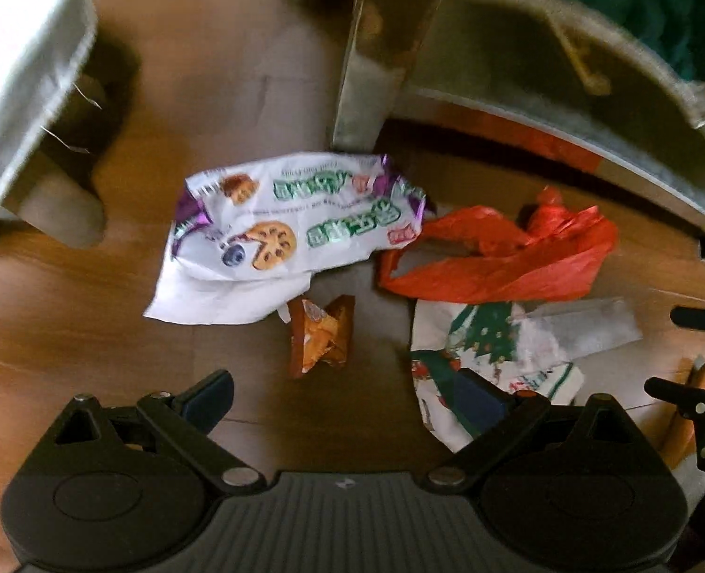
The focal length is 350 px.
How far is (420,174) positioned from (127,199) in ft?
0.783

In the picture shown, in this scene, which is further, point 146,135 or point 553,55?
point 146,135

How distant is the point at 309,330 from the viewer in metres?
0.220

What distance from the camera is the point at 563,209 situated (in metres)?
0.252

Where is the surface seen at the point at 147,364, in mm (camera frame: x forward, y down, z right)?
(232, 60, -156)

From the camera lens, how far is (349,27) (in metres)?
0.267

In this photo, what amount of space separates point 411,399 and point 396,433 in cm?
3.0

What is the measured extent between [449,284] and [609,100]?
0.637ft

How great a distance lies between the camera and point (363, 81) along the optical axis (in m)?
0.159

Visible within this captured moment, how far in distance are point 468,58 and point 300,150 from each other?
0.472 feet

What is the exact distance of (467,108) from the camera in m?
0.173

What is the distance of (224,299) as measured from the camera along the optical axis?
21.5 cm

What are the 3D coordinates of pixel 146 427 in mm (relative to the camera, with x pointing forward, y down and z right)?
(76, 37, -54)

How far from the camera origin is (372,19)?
0.113 metres

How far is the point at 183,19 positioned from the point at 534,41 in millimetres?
320

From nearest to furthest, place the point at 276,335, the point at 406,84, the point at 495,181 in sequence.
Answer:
the point at 406,84 < the point at 276,335 < the point at 495,181

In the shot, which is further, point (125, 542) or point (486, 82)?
point (486, 82)

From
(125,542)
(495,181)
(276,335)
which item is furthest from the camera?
(495,181)

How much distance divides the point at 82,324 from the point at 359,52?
0.278 metres

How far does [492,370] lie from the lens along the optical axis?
24.5cm

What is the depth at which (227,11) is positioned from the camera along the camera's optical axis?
0.252 m

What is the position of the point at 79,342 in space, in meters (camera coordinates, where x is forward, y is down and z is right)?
(0.223, 0.046, -0.224)

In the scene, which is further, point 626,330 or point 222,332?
point 626,330
